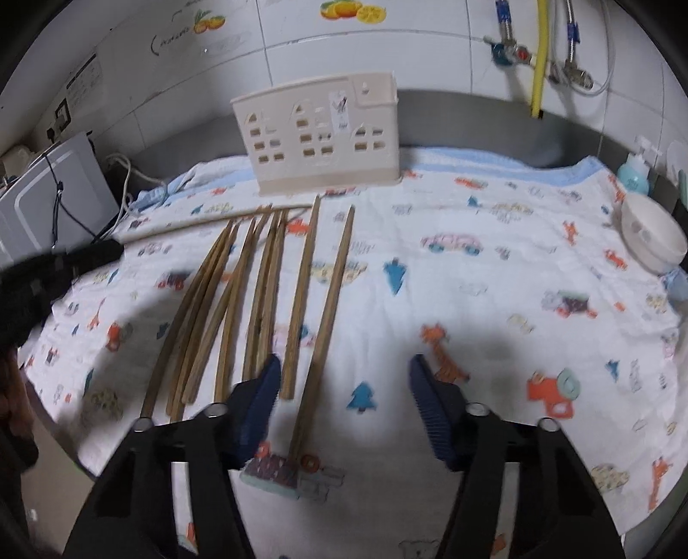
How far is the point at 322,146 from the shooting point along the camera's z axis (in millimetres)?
274

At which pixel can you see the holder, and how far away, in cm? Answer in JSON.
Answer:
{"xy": [323, 137], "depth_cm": 26.5}

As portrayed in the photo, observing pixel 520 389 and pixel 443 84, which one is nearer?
pixel 520 389

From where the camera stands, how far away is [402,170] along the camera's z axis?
0.34 m

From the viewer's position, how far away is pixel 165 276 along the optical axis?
244mm

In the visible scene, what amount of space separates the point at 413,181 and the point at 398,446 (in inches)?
11.84

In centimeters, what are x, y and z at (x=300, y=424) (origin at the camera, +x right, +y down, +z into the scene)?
(-2.4, 7.4, 13.4)

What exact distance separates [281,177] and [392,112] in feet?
0.53

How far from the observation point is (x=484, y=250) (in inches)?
8.28

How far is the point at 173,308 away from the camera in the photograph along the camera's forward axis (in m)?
0.21

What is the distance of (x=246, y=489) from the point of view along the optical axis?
10.9 cm

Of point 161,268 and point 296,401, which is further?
point 161,268

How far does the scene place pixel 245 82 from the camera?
323 millimetres

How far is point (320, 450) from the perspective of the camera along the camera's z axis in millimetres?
123

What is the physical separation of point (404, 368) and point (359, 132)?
0.25 metres

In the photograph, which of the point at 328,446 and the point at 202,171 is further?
the point at 202,171

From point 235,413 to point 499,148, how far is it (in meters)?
0.50

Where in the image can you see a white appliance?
[47, 193]

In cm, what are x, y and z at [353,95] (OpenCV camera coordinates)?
(1.1, -20.9, 22.4)
